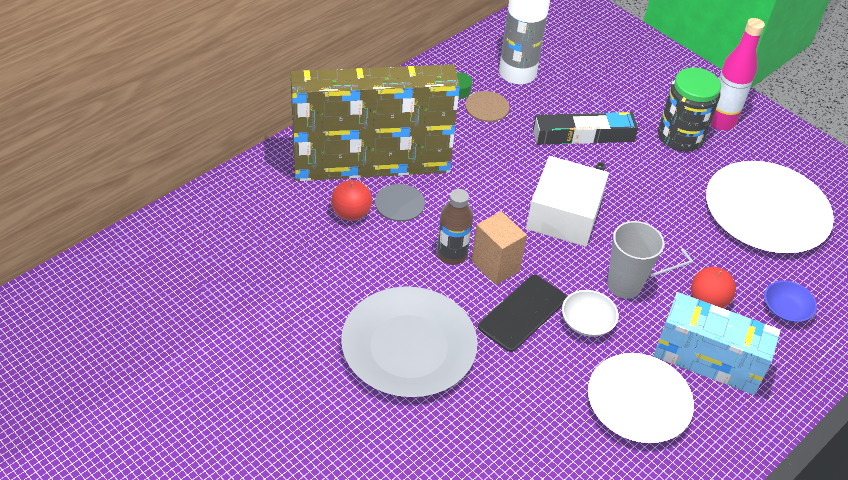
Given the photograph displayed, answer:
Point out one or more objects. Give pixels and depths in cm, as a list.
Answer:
- coaster [399, 202]: 188.0 cm
- bottle [455, 229]: 173.2 cm

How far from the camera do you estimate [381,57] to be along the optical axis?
2074 millimetres

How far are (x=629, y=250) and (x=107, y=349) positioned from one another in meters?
0.85

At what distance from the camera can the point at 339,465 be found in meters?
1.53

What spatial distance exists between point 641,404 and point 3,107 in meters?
1.03

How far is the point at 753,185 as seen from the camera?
1.96m

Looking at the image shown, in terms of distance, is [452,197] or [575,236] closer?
[452,197]

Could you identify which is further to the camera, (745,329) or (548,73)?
(548,73)

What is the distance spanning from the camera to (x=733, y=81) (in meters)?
1.98

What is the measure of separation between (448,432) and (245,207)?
555 mm

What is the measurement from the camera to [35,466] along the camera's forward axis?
1.50 metres

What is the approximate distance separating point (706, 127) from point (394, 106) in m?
0.60

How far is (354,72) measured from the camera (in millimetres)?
1793

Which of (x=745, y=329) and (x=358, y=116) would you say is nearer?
(x=745, y=329)

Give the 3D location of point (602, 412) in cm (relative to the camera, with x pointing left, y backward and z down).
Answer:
(-26.7, -160.5, 25.8)

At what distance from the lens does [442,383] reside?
1619mm

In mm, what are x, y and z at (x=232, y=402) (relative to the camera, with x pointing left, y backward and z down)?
(284, -1593, 241)

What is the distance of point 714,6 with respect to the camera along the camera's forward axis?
11.104 ft
